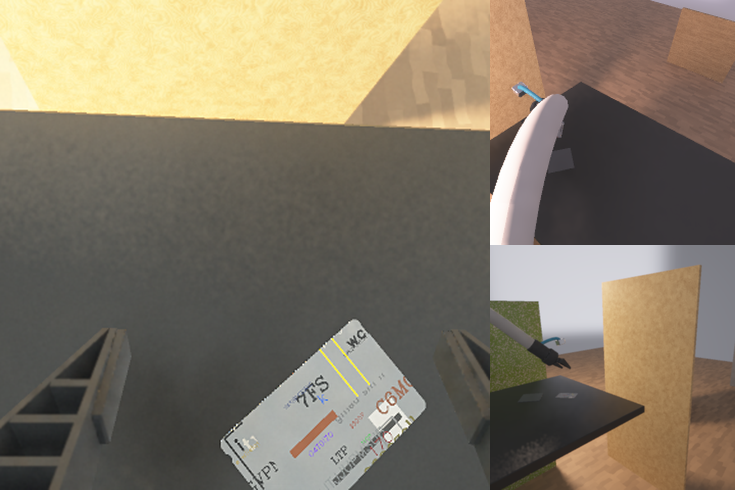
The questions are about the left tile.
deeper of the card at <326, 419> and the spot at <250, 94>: spot at <250, 94>
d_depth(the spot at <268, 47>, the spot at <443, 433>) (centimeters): 54.0
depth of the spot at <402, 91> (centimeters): 115.4
